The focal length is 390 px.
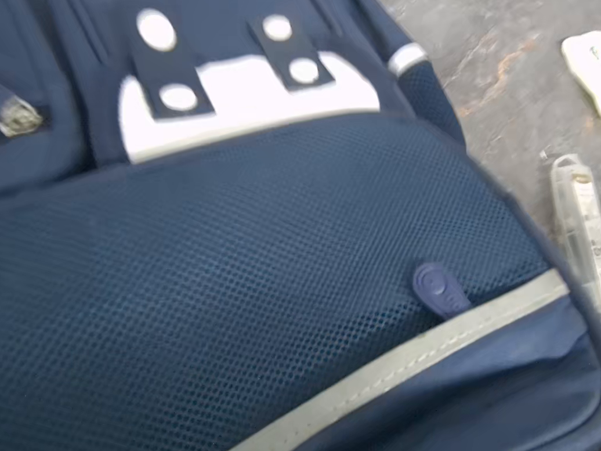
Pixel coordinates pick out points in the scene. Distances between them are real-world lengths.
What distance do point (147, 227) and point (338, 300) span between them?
0.220 feet

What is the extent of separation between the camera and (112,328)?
0.407 ft

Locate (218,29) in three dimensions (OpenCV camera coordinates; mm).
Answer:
(-38, -90, 222)

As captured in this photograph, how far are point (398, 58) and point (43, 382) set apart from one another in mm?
224

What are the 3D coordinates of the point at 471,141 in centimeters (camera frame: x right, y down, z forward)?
(15.4, -7.0, 33.5)

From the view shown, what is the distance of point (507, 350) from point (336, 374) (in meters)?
0.053

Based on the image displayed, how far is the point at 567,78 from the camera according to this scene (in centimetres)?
39.1

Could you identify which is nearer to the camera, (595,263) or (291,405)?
(291,405)

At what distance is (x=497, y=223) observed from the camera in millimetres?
139

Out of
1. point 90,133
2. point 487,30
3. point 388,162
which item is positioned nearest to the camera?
point 388,162

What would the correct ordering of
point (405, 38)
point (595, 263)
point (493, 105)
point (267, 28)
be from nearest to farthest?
point (267, 28) → point (405, 38) → point (595, 263) → point (493, 105)

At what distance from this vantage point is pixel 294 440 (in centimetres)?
10.1

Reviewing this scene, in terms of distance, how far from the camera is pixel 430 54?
0.360 m

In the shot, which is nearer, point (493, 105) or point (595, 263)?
point (595, 263)

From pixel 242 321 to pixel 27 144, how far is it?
0.385 feet

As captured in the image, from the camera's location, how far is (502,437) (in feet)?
0.270

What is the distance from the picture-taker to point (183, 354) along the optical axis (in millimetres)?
120

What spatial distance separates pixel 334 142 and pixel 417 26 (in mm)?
267

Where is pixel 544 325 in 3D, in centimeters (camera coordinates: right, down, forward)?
(7.7, 2.9, 10.8)

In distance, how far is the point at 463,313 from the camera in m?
0.115

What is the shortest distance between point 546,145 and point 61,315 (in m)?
0.395

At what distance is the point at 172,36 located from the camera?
21.2cm

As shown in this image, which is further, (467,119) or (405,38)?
(467,119)
